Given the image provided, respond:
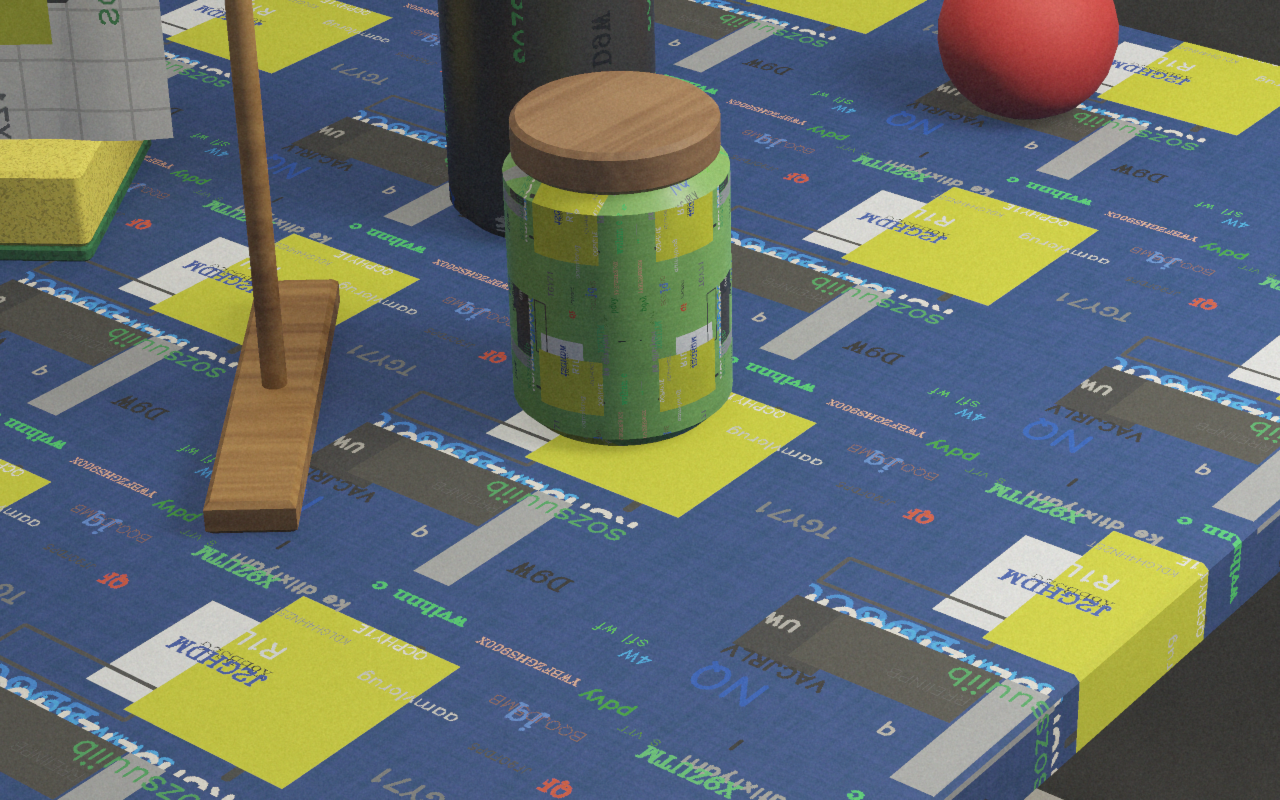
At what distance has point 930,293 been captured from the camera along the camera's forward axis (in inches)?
44.73

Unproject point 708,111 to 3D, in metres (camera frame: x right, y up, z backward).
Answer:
(0.023, 0.095, -1.016)

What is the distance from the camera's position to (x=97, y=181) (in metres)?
1.182

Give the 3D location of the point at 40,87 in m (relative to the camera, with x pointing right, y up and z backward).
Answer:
(-0.193, 0.101, -0.994)

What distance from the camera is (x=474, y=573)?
977 millimetres

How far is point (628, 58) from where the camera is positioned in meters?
1.152

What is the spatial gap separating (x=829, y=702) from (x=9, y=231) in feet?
1.386

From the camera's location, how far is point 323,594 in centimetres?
96.9

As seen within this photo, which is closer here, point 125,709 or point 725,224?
point 125,709

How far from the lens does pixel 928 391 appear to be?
1.072 metres

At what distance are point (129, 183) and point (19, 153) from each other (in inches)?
2.59

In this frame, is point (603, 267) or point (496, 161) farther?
point (496, 161)

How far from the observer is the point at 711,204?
101.2cm

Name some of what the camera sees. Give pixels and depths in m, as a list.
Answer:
- jar (619, 257): 1.003 m

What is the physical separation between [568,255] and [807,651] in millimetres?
161

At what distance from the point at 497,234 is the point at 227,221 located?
4.25 inches

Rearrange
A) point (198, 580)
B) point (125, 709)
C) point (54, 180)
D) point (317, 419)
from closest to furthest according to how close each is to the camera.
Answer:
point (125, 709)
point (198, 580)
point (317, 419)
point (54, 180)

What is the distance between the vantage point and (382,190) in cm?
122.5
